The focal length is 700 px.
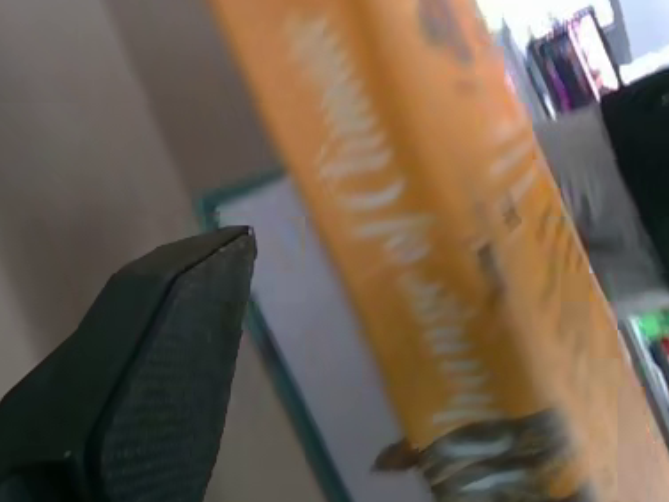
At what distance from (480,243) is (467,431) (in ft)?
0.094

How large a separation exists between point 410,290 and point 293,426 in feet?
0.196

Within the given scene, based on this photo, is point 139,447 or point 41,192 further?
point 41,192

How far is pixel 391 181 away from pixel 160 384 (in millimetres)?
50

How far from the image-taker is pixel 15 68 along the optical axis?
0.123 meters

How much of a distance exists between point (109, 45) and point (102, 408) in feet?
0.335

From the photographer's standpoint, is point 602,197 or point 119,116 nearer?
point 119,116

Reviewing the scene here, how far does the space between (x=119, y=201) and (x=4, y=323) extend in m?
0.032

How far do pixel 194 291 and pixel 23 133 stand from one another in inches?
2.27

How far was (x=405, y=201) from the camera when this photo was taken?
4.23 inches

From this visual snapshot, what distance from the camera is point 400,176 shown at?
10.8 centimetres

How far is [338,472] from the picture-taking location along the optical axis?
163 mm

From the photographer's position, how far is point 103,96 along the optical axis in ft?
0.455

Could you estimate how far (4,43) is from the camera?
123 millimetres

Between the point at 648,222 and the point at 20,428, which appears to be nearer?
the point at 20,428

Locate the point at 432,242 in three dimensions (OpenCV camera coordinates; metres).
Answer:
(0.015, -0.001, 0.107)

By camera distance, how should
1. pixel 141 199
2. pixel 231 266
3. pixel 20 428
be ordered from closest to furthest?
pixel 20 428, pixel 231 266, pixel 141 199

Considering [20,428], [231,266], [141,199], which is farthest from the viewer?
[141,199]

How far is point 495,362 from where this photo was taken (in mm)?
106

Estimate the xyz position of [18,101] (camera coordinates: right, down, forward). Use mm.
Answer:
(-52, -25, 122)

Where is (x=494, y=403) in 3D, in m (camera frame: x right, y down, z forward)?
(0.024, 0.023, 0.107)

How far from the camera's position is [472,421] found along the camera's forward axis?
4.21 inches

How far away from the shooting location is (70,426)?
63mm
